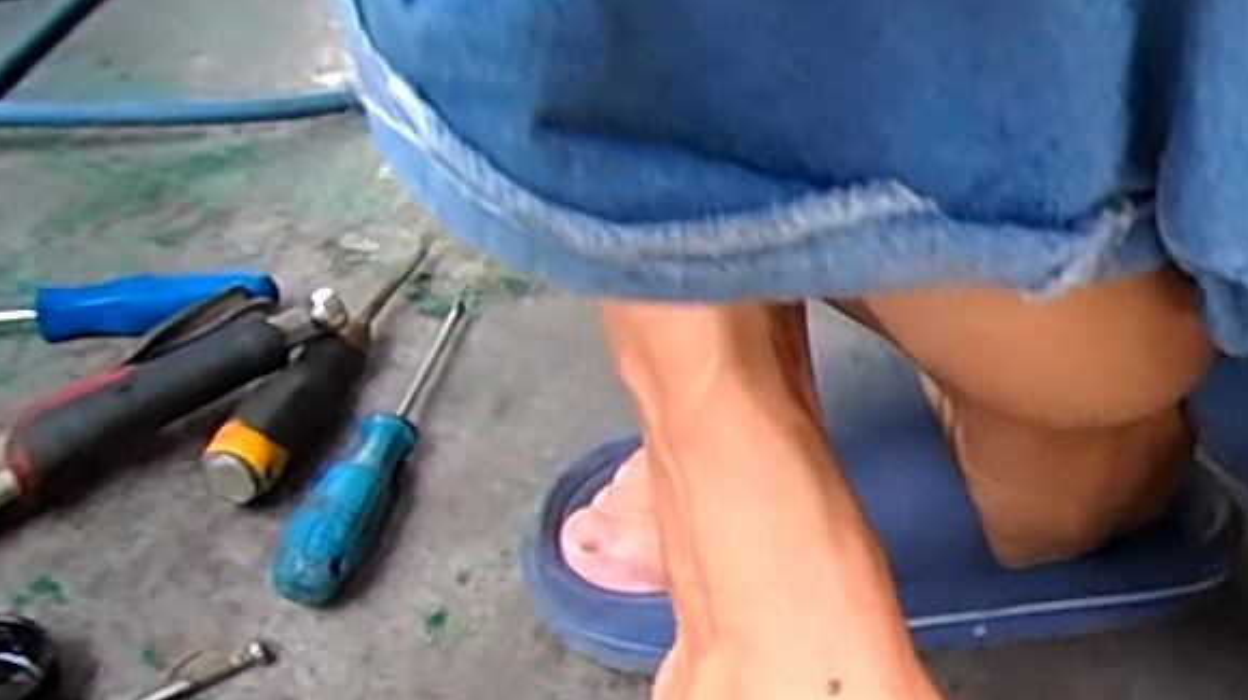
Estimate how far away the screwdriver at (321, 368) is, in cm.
54.8
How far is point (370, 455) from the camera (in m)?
0.501
